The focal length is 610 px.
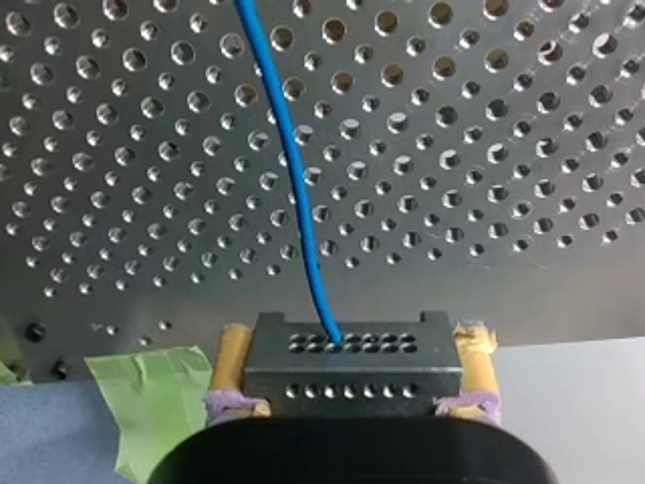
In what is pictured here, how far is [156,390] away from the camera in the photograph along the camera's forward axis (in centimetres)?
35.9

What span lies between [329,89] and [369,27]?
29mm

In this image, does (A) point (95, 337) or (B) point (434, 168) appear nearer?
(B) point (434, 168)

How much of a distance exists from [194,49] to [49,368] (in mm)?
215

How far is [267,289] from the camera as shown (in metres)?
0.309

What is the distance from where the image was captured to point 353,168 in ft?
0.881

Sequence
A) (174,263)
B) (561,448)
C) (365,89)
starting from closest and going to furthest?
(365,89), (174,263), (561,448)

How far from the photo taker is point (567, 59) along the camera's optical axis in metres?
0.230

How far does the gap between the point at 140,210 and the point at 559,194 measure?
7.48 inches

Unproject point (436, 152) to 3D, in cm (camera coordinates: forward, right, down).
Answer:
(25.8, 4.9, -3.8)

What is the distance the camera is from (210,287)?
31.1 cm

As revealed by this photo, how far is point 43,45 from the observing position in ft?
0.797

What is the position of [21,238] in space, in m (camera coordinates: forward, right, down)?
(0.301, -0.145, -0.001)

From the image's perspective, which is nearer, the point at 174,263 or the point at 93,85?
the point at 93,85

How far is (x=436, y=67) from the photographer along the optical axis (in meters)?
0.239

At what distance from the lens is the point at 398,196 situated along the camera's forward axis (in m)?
0.272

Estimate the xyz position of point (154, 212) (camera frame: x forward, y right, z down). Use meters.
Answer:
(0.286, -0.078, -0.013)

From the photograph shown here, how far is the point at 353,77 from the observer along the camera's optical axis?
0.241 metres

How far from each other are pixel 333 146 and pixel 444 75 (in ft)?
0.176

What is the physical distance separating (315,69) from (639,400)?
0.270m

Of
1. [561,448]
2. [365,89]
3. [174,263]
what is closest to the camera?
[365,89]

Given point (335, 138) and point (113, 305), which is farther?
point (113, 305)

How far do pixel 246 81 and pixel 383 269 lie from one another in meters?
0.110
